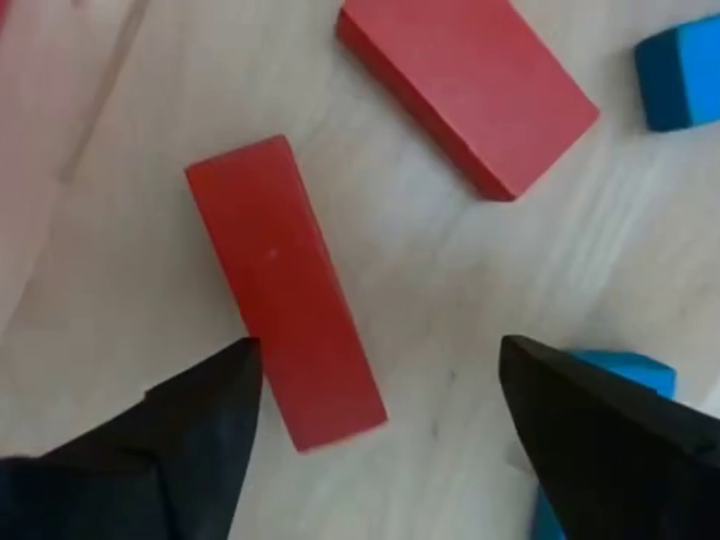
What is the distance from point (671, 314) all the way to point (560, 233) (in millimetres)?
42

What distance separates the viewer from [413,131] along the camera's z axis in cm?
12.5

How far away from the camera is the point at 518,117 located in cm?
11.5

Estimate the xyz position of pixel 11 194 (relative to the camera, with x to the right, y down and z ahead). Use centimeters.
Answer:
(-8.6, -1.9, 11.4)

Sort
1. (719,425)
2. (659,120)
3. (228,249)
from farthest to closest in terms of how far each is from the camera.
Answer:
(659,120) > (228,249) > (719,425)

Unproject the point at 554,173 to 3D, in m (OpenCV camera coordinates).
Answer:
(0.052, -0.026, 0.131)

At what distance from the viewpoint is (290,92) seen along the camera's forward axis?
0.391 ft

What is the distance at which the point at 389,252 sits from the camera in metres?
0.13

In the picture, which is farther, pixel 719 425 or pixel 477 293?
pixel 477 293

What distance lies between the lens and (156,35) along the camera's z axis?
113 mm

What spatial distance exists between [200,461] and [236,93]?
0.285 ft

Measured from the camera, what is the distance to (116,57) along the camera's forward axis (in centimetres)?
11.3

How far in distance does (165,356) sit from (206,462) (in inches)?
2.46

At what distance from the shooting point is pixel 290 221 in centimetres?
11.0

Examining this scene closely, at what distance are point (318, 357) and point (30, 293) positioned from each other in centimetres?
7.6

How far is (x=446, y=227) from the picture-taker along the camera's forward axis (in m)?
0.13

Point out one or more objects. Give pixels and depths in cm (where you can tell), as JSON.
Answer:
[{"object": "blue block", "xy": [639, 371]}, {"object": "red block", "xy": [285, 293], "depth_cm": 11.1}]
